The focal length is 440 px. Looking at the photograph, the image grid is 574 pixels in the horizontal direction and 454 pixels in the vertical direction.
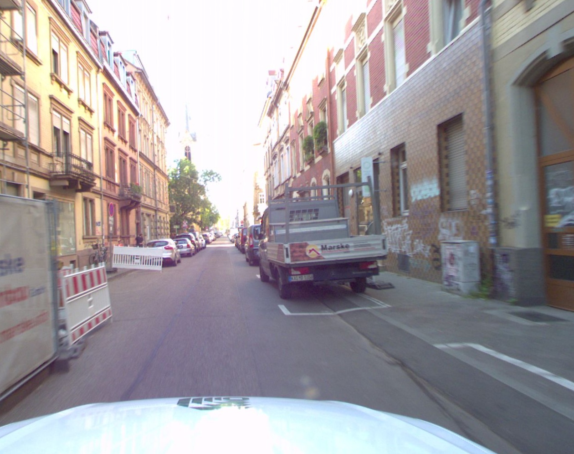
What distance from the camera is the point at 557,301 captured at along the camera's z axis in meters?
8.05

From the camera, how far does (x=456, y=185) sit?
426 inches

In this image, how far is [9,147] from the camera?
1307 cm

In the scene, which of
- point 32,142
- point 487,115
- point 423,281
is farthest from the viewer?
point 32,142

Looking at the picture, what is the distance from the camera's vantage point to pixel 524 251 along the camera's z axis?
8255 millimetres

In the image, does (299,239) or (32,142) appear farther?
(32,142)

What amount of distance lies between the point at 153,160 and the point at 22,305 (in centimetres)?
4060

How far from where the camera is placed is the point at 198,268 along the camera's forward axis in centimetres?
1850

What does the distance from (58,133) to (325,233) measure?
13233 millimetres

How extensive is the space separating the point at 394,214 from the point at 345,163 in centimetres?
544

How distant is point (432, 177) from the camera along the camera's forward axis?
11405 mm

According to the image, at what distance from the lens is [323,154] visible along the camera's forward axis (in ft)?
74.5

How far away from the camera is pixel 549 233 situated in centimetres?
829

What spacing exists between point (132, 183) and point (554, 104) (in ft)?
81.0

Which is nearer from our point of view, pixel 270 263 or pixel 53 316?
pixel 53 316

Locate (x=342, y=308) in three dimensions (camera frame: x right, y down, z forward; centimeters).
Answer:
(94, 152, 862)

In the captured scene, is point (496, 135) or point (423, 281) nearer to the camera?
point (496, 135)

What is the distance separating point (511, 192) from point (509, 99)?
1593mm

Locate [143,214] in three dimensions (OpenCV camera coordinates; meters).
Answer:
(-12.70, -1.12, 36.80)

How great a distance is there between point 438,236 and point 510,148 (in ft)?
10.3

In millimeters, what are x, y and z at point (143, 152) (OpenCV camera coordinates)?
(-12809, -6468, 37058)

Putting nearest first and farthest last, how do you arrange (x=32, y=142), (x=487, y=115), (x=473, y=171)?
(x=487, y=115), (x=473, y=171), (x=32, y=142)

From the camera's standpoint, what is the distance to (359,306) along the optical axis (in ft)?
28.5
